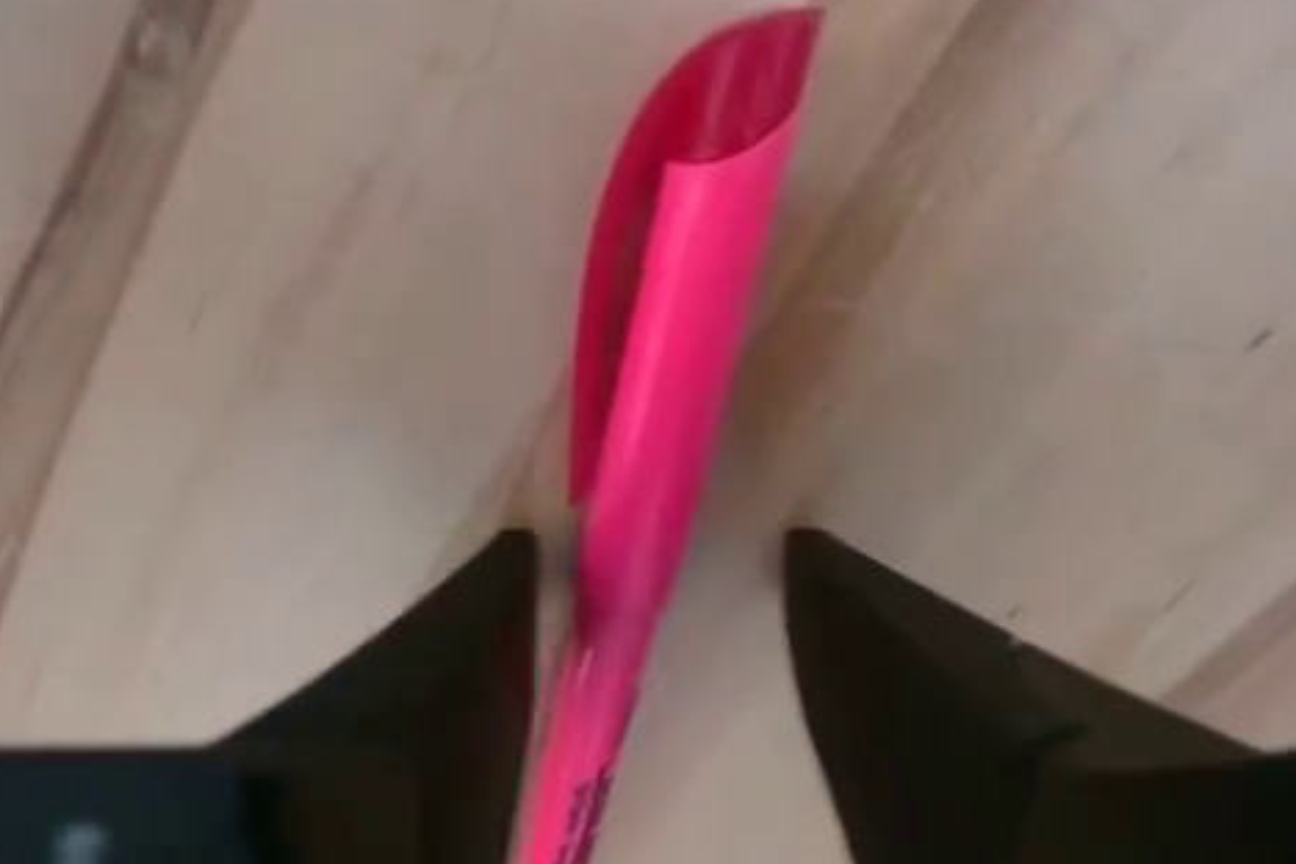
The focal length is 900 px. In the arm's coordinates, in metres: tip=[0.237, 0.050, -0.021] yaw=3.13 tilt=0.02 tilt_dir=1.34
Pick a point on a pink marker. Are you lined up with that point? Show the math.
Pink marker: at (660, 441)
Spot straight below the gripper: (669, 577)
Gap right in the picture: about -0.002 m
Gap up in the picture: about 0.021 m
Picture right, in the arm's axes = (cos(yaw), sin(yaw)) = (cos(3.13), sin(3.13)) = (-1.000, 0.012)
Picture up, in the arm's axes = (-sin(yaw), cos(yaw)) = (-0.012, -1.000)
Move = gap right * picture right + gap up * picture up = -0.002 * (-1.000, 0.012) + 0.021 * (-0.012, -1.000) = (0.002, -0.021) m
Goal = tip + move = (0.237, 0.050) + (0.002, -0.021) = (0.239, 0.029) m
Length of the move = sqrt(0.002^2 + (-0.021)^2) = 0.021 m
Lined up (within 0.02 m)? 0.021 >= 0.02, so no
